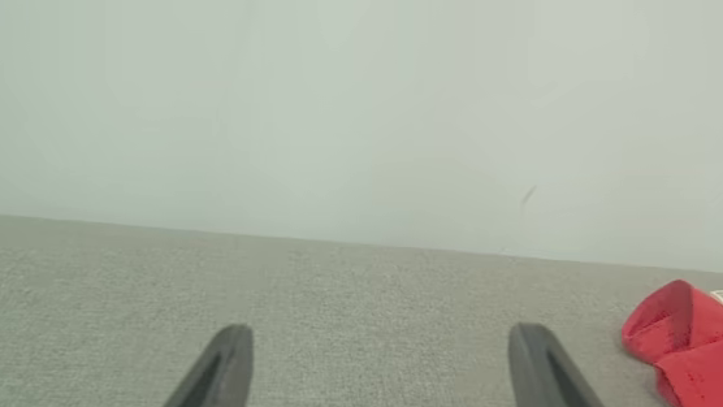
distance camera to pixel (632,148): 60.0 centimeters
pixel (164,375) camera range: 26.1 centimeters
farther of pixel (193,336) and pixel (124,21): Pixel (124,21)
estimated 3D distance, pixel (492,259) to pixel (170,250): 21.2 centimeters
pixel (388,72) depth (from camera): 55.7 centimeters
pixel (170,250) depth (from camera): 38.0 centimeters
